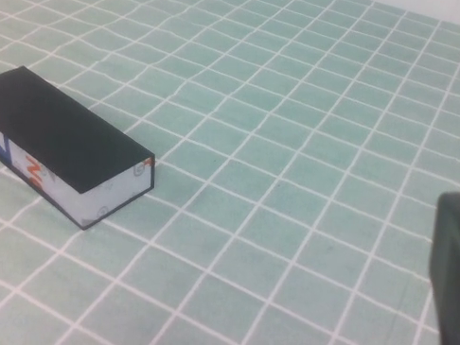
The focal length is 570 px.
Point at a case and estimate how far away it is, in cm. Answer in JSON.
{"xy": [53, 143], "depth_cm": 43.5}
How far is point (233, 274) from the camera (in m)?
0.408
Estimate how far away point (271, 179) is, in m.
0.497
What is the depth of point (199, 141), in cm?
52.3
